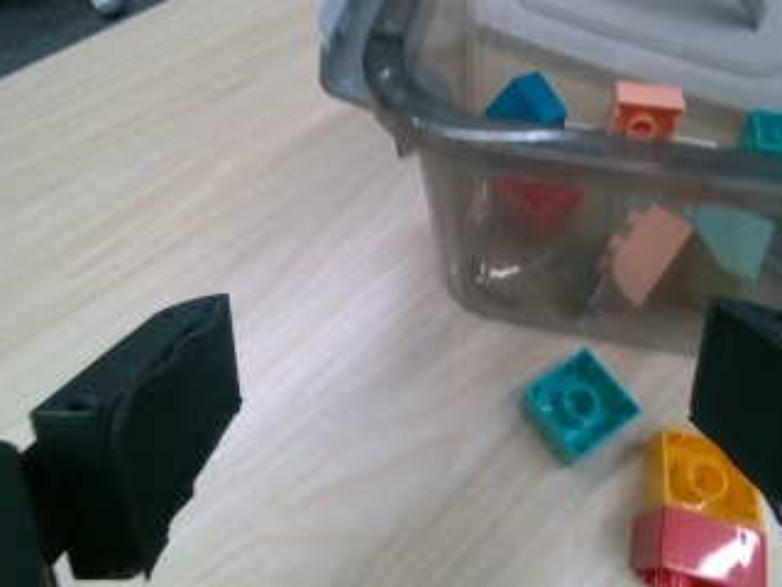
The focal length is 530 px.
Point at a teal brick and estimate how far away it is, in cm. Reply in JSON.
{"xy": [580, 404], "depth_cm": 21.0}
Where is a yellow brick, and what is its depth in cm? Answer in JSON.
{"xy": [700, 475], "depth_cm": 19.3}
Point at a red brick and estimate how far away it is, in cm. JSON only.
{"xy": [700, 549], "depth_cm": 16.9}
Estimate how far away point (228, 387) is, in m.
0.089
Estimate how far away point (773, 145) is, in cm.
25.2
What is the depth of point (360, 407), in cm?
22.8
